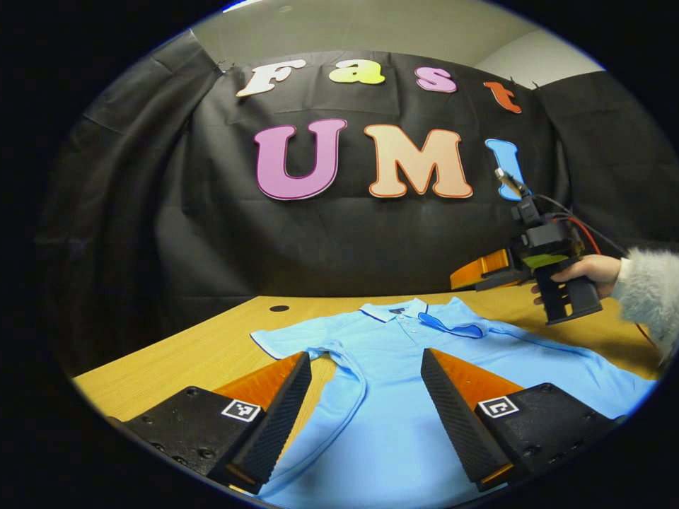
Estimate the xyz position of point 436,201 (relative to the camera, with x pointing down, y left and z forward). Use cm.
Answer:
(-19.2, -29.8, 64.1)

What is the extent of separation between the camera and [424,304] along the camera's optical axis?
20.05 inches

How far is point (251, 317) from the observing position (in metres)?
0.49

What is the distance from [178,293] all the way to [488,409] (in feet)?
3.08

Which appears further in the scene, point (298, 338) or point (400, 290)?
point (400, 290)

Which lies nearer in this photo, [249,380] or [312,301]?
[249,380]

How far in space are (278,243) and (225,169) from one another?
37.7 centimetres

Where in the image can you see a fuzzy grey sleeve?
(654, 293)

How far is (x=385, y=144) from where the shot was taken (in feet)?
2.12

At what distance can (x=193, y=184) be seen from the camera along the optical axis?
689 mm

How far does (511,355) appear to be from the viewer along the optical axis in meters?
0.21

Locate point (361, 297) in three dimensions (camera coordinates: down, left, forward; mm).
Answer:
(153, -65, 685)

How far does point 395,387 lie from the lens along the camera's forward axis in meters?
0.20

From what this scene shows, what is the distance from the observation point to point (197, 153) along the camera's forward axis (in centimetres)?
68.2

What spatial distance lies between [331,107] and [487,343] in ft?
2.94

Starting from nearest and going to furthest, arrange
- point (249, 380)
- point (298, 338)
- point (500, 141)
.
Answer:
1. point (249, 380)
2. point (298, 338)
3. point (500, 141)

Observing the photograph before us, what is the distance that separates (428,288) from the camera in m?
0.67

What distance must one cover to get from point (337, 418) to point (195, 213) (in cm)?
81.7
